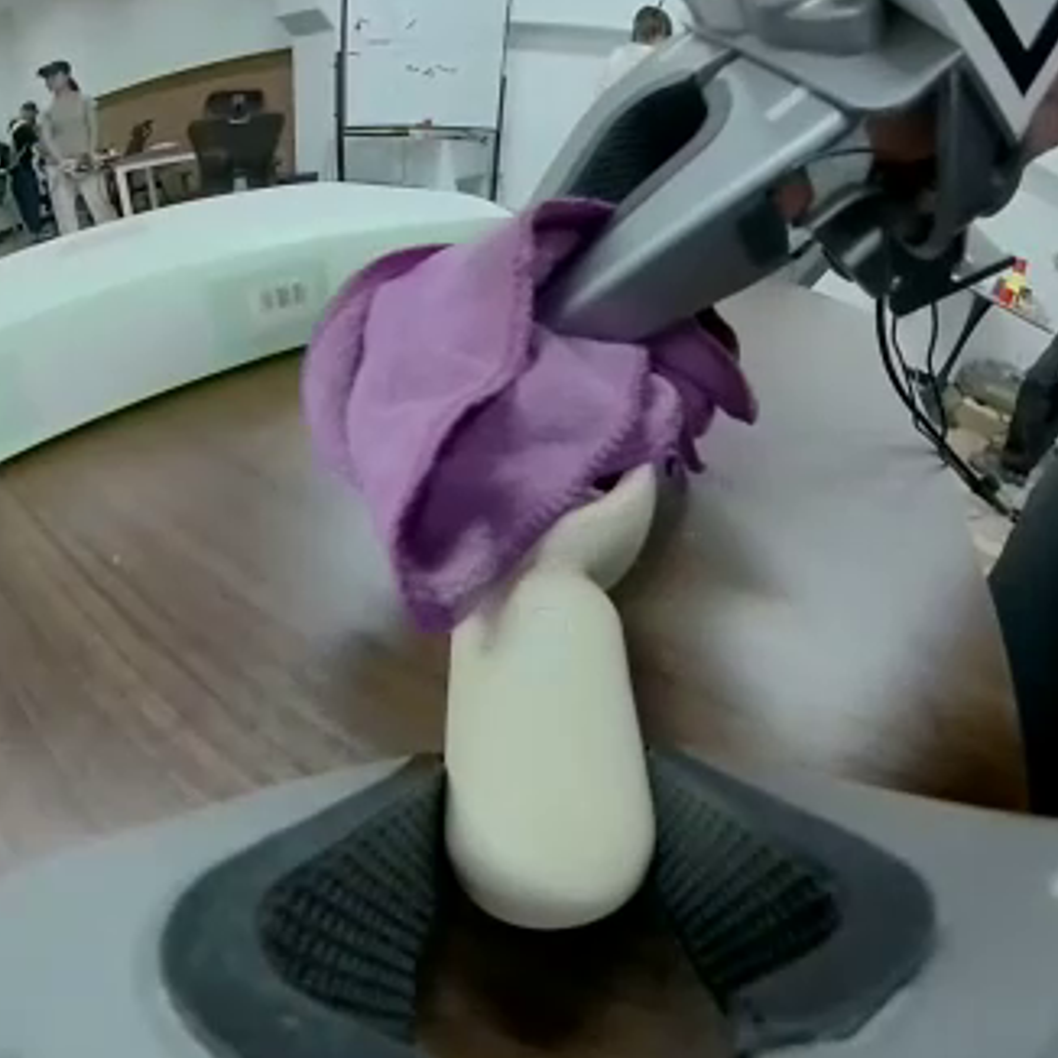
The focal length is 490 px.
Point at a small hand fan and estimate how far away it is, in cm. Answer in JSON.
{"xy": [550, 741], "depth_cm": 8.8}
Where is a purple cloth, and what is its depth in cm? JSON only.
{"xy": [494, 410], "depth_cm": 11.2}
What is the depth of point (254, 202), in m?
0.29
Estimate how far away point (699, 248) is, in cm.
11.0
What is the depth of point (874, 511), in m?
0.20
